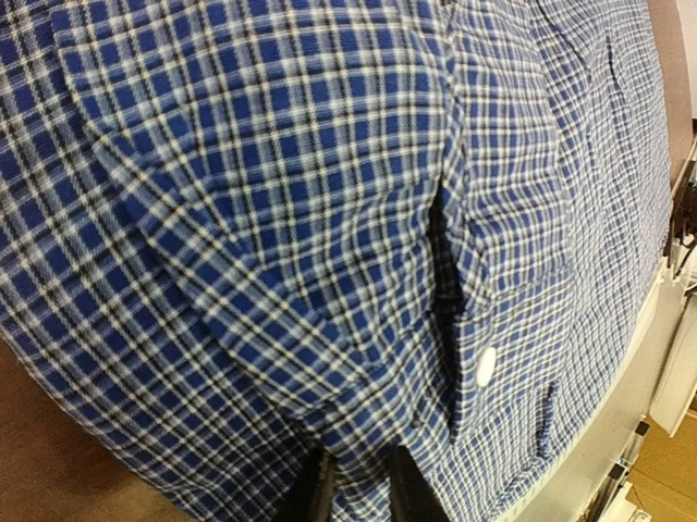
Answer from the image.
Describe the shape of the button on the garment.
Round and flat
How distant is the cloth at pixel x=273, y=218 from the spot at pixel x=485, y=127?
Around 2.4 in.
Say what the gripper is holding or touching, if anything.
The dark gripper tips at the bottom edge are at the plaid fabric, but it isn't clear whether they are gripping it.
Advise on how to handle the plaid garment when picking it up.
Pinch a raised fold of the fabric and lift it slowly so it doesn't snag or slip.
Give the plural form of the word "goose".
Geese
